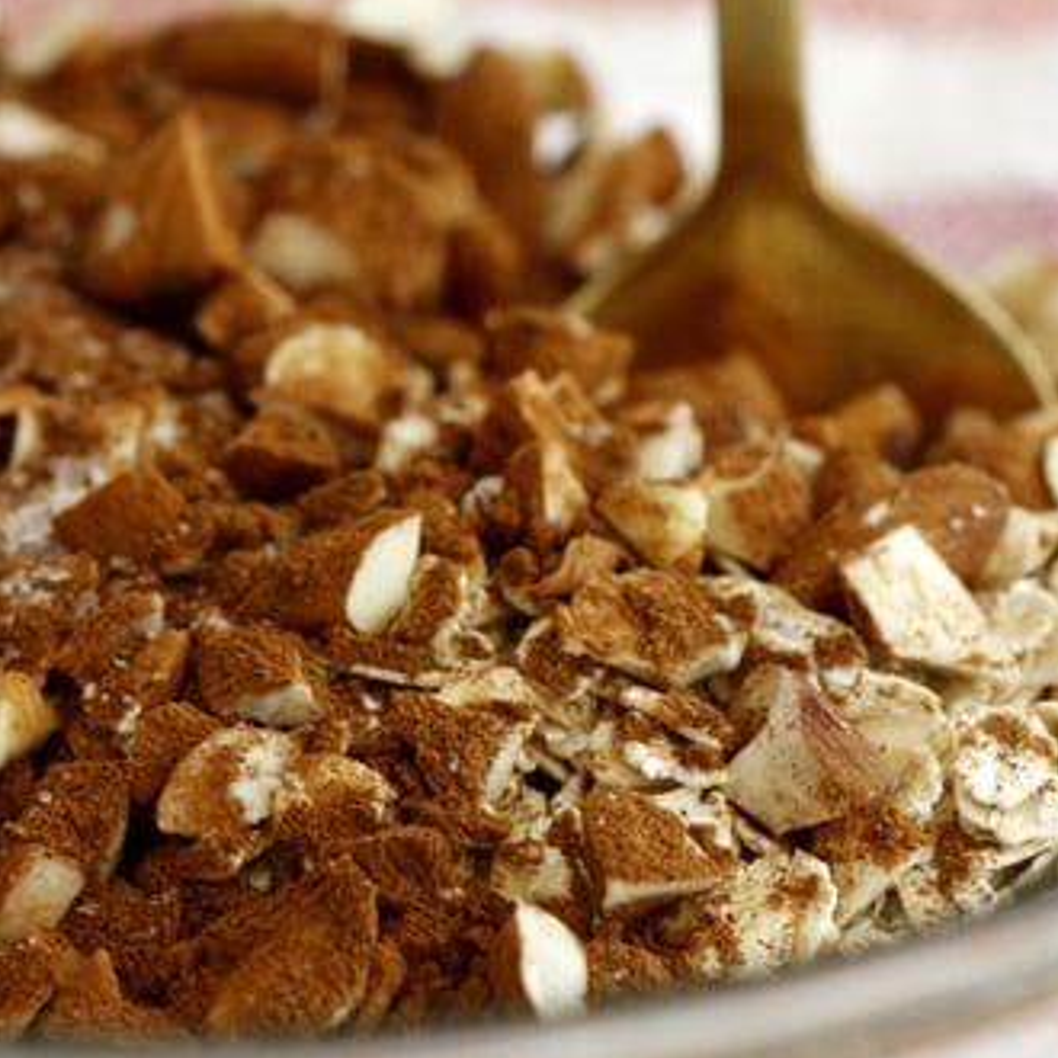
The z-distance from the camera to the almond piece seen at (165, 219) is 41.1 centimeters.
